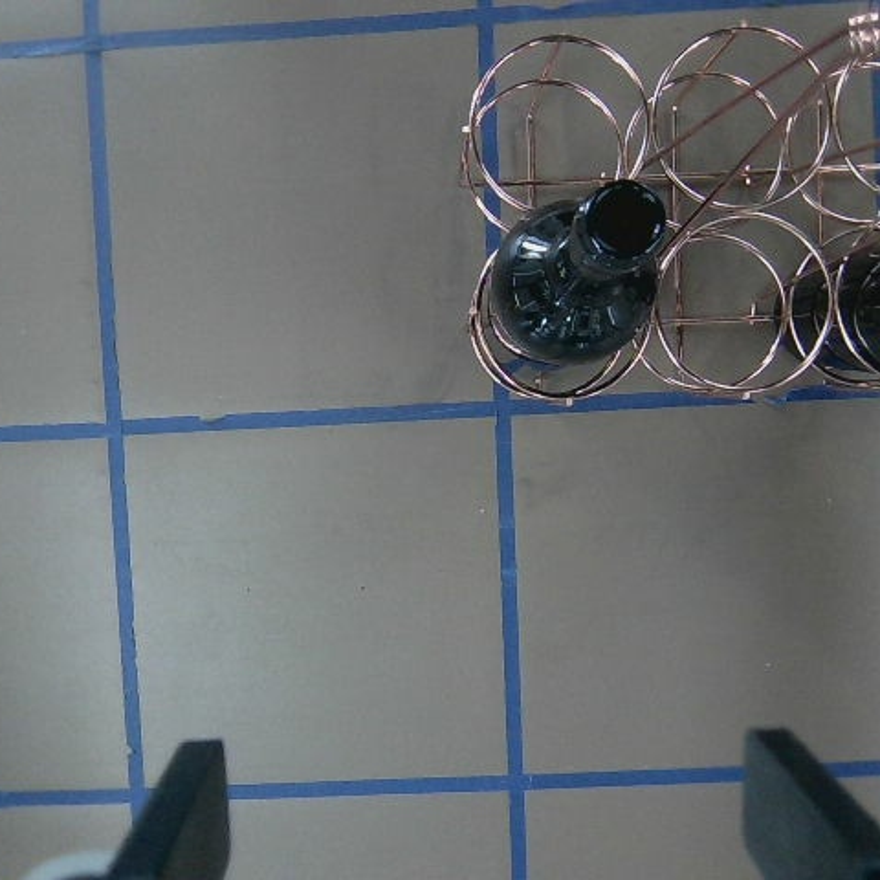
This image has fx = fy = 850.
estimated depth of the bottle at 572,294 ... 33.7 centimetres
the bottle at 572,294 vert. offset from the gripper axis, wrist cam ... 10.0 centimetres up
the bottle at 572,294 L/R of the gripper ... Right
